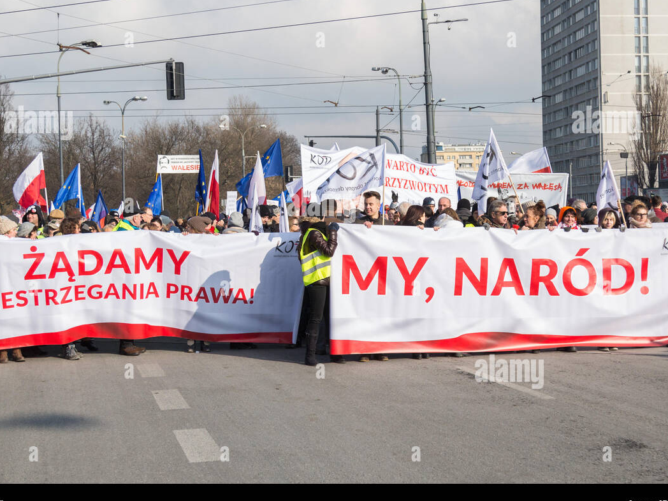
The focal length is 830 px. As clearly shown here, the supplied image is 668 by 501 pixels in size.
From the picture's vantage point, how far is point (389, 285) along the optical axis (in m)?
9.54

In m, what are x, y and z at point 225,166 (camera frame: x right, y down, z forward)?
(-8.48, -6.54, 64.15)

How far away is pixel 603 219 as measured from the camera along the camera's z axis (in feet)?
35.5

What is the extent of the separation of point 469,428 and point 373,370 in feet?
8.72

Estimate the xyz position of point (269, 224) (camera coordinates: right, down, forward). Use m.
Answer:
(-1.10, -0.45, 14.05)

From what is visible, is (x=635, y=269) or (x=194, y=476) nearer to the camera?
(x=194, y=476)

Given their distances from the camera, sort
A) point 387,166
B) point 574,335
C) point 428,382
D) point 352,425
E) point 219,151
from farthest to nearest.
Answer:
1. point 219,151
2. point 387,166
3. point 574,335
4. point 428,382
5. point 352,425

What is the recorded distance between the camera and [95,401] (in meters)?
7.33

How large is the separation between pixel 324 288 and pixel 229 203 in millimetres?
17122

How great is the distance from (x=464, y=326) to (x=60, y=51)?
28.6 metres

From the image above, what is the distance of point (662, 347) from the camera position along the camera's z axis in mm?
10211

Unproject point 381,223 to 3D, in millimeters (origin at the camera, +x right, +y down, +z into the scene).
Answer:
(658, -376, 11460)

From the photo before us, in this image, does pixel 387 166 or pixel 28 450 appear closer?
pixel 28 450

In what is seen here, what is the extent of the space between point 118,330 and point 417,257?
3.71 metres

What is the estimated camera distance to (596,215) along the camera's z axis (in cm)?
1365

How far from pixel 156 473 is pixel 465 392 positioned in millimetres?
3407

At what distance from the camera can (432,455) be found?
219 inches

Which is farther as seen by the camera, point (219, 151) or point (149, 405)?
point (219, 151)

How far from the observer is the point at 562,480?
4996 mm

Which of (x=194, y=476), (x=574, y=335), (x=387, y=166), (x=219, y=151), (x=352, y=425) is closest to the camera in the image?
(x=194, y=476)

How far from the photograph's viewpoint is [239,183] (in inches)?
791

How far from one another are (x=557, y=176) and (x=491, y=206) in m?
9.25

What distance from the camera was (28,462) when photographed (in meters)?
5.39
